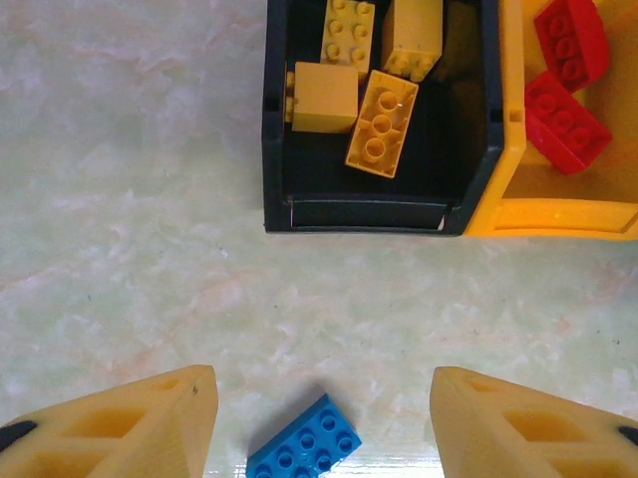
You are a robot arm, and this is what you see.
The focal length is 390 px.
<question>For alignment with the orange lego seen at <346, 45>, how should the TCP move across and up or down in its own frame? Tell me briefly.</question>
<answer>Shift 12 mm to the right and 59 mm up.</answer>
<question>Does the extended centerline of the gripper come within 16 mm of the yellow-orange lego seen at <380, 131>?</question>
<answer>nope</answer>
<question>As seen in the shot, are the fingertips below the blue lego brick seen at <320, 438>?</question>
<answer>Nope.</answer>
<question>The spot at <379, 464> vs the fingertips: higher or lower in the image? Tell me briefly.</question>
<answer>In the image, the spot at <379, 464> appears lower than the fingertips.</answer>
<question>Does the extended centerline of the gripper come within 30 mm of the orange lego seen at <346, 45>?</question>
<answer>nope</answer>
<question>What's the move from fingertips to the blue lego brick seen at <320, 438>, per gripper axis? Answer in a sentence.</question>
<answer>Move 2 mm to the left, 144 mm down and 75 mm forward.</answer>
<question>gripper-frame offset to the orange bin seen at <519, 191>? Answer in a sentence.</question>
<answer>You'd move 137 mm to the right, 32 mm down and 190 mm forward.</answer>
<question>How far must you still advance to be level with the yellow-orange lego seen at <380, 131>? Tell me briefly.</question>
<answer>Approx. 187 mm.</answer>
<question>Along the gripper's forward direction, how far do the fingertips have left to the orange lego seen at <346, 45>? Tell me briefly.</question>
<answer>It's 211 mm.</answer>
